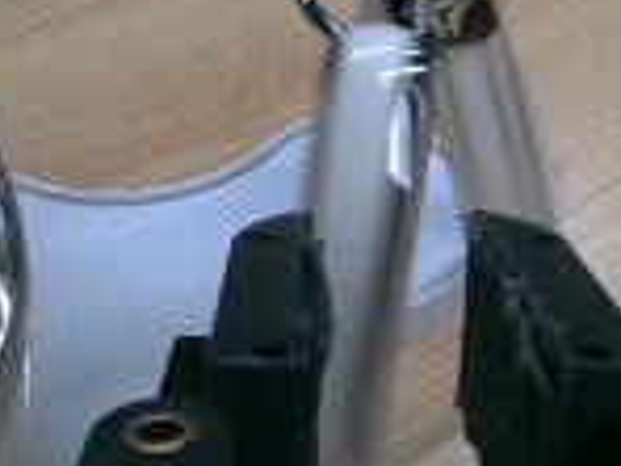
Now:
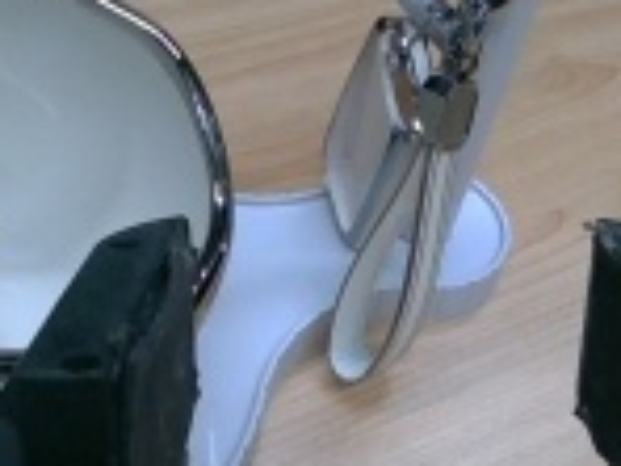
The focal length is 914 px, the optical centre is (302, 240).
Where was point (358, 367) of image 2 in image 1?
hidden
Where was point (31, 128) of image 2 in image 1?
out of view
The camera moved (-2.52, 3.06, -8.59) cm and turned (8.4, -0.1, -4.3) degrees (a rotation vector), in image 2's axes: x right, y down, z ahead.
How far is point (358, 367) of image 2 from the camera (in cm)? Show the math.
Match in image 1: hidden, so can't triangulate
Depth by eye ≈ 26.3 cm
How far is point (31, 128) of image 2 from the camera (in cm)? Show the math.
Match in image 1: out of view, so can't triangulate
Depth by eye ≈ 24.2 cm
